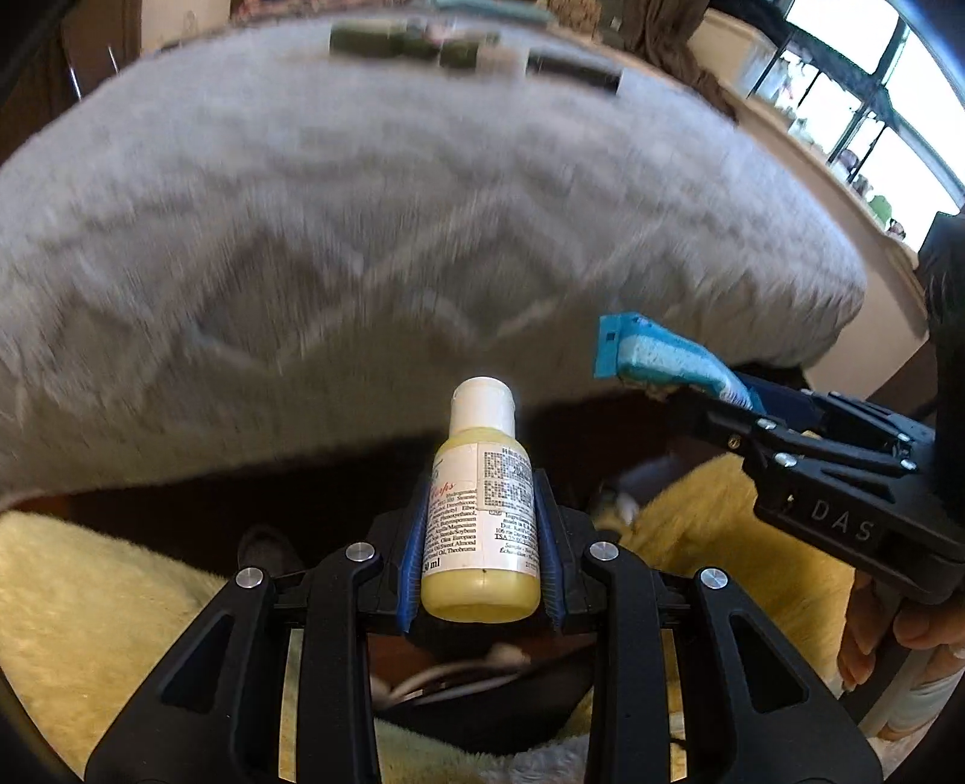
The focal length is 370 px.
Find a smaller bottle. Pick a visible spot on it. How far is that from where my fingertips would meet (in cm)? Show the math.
Where the fingertips would meet: at (482, 485), depth ≈ 13.1 cm
Smaller bottle: at (480, 562), depth ≈ 7.9 cm
Forward = object depth - fingertip depth = 7.9 - 13.1 = -5.2 cm
Right of the fingertips ≈ 0.0 cm
Down from the fingertips ≈ 0.5 cm
Distance = √(forward² + right² + down²) = √((-5.2)² + 0.0² + 0.5²) = 5.2 cm
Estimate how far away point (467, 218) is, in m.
0.138
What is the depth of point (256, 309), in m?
0.122
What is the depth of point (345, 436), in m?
0.216
